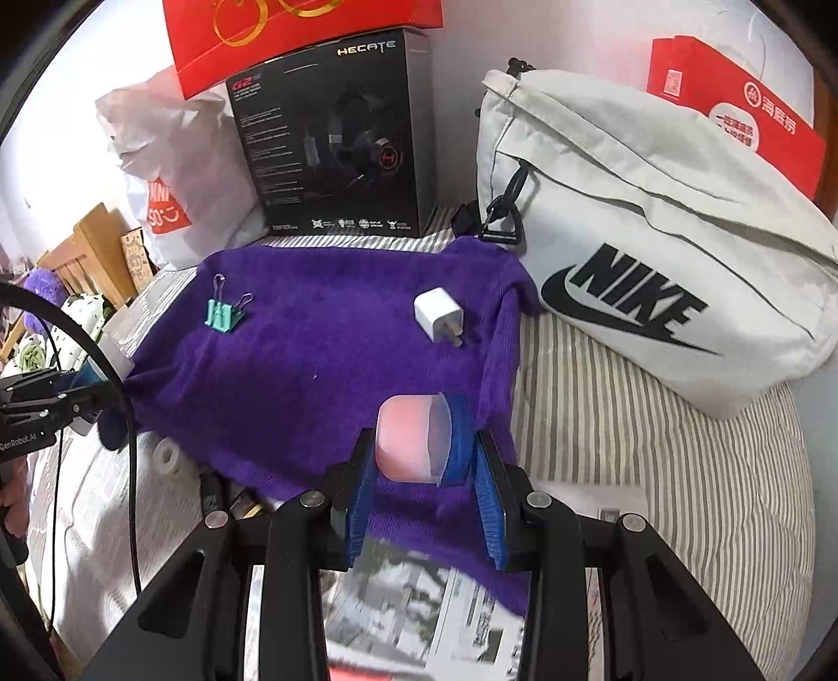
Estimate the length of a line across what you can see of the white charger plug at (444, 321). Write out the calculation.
Real size ≈ 4.6 cm
Edges: (422, 293), (461, 343)
Apparent size = √((461 - 422)² + (343 - 293)²) = 63 px
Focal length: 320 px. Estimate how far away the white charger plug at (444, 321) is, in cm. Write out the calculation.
Distance = focal length × real size / apparent size = 320 × 4.6 / 63 = 23.4 cm
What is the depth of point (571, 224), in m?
0.184
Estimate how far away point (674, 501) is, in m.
0.152
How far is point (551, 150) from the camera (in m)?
0.179
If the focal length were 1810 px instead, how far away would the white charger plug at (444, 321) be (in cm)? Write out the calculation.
Distance = focal length × real size / apparent size = 1810 × 4.6 / 63 = 132.2 cm
